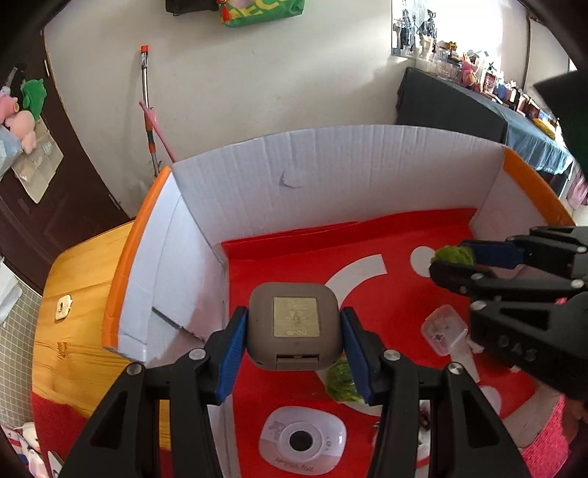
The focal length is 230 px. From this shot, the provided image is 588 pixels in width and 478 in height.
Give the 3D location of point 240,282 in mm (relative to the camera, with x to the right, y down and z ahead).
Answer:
(-45, 23, 184)

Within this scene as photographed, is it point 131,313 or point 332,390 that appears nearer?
point 131,313

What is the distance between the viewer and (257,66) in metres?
0.746

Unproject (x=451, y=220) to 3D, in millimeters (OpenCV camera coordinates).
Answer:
(159, -36, 188)

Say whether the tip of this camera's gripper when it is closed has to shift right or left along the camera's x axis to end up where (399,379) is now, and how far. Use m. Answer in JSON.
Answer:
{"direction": "right", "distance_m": 0.035}

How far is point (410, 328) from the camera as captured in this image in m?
0.151

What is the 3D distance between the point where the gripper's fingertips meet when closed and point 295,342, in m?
0.031

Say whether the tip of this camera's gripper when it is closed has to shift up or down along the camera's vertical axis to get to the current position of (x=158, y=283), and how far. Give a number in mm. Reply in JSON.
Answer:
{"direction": "up", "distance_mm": 20}

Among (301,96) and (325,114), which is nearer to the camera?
(301,96)

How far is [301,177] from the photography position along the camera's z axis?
0.451ft

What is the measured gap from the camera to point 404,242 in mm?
192

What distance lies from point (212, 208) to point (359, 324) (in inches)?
4.41

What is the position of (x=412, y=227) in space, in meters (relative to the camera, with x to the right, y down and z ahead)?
(0.110, -0.026, 0.190)

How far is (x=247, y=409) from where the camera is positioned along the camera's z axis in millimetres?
129

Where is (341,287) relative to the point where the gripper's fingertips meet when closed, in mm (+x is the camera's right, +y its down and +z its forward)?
(38, -9, 46)

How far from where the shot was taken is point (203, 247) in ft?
0.526

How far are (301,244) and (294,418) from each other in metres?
0.129

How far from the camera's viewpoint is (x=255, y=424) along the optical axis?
122mm

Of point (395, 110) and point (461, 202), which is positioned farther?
point (395, 110)

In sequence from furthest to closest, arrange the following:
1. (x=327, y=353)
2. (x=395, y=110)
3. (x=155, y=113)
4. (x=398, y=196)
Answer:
(x=395, y=110), (x=155, y=113), (x=398, y=196), (x=327, y=353)

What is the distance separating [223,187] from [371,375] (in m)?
0.126

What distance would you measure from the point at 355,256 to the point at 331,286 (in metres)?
0.036

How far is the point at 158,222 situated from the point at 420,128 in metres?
0.173

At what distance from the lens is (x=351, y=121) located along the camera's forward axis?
3.485ft

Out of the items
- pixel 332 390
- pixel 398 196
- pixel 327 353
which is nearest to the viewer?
pixel 327 353

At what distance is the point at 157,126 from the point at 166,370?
1038mm

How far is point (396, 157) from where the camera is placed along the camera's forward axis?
13.5 centimetres
